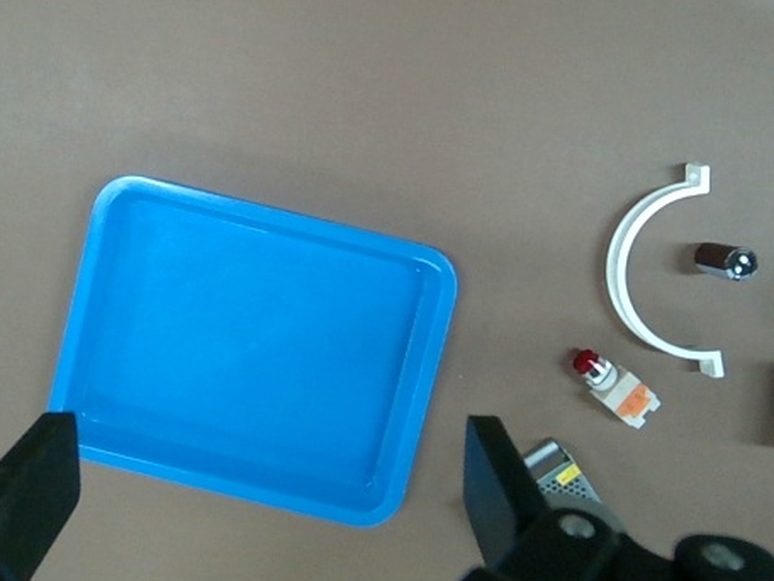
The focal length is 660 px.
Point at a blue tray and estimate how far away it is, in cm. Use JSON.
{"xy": [252, 349], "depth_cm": 62.2}
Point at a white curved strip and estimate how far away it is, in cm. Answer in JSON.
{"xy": [698, 174], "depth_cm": 59.9}
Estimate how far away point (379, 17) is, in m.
0.612
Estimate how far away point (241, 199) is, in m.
0.619
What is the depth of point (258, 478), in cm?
61.4
